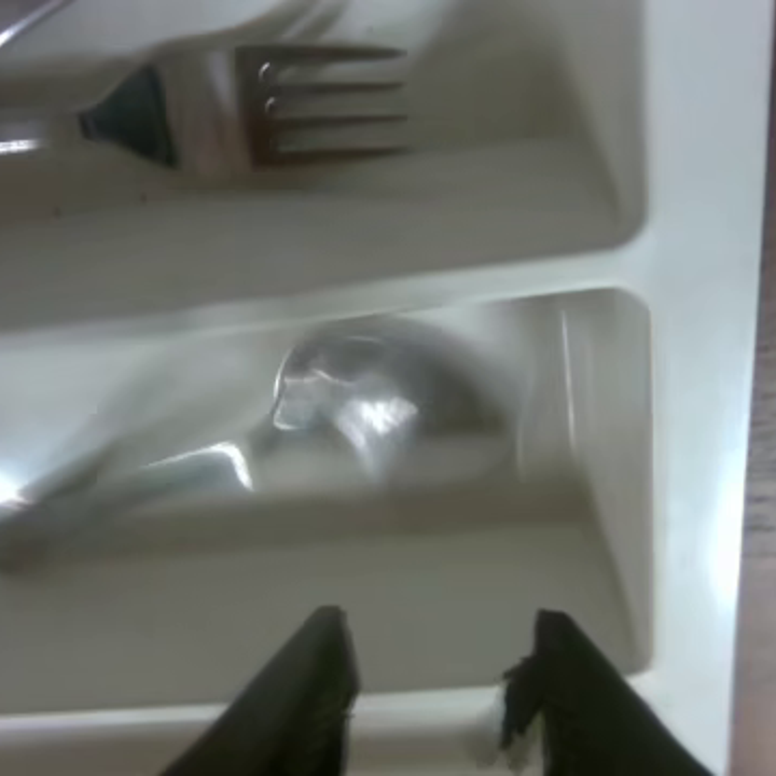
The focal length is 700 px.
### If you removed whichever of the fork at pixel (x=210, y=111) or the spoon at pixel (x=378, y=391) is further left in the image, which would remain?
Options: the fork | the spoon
the spoon

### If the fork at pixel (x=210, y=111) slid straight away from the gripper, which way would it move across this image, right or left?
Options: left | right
left

